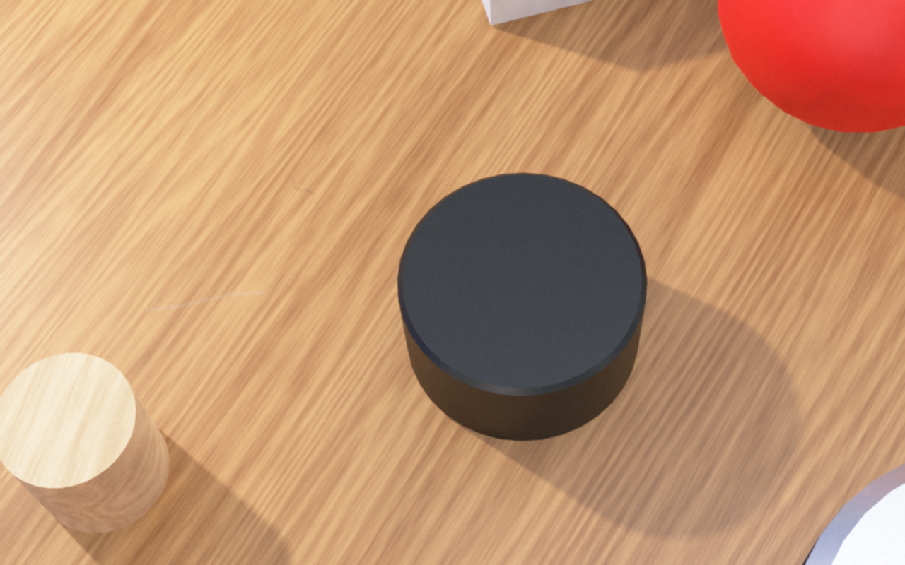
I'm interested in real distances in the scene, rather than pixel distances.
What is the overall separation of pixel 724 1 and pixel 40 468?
6.93 inches

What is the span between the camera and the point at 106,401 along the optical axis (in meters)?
0.29

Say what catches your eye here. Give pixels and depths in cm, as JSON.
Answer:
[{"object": "cylinder", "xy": [522, 305], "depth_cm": 29.5}]

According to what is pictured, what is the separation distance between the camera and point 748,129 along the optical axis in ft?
1.13

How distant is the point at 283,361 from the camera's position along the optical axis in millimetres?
323

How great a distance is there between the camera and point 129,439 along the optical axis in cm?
28.4

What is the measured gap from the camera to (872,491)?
0.27 metres

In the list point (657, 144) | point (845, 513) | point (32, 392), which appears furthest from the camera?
point (657, 144)

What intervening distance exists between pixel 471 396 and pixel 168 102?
0.12 m

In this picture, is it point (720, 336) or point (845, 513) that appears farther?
point (720, 336)

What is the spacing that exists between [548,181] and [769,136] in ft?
0.22

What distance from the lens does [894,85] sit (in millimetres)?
304

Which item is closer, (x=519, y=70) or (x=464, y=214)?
(x=464, y=214)

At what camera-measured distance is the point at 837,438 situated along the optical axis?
0.31 metres

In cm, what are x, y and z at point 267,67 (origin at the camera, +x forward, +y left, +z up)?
(35.9, 4.6, 5.3)

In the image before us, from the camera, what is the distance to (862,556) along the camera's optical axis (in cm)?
26.2

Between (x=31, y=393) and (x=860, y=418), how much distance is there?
0.17 m

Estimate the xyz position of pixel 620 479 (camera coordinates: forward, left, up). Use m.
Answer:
(0.307, -0.036, -0.042)
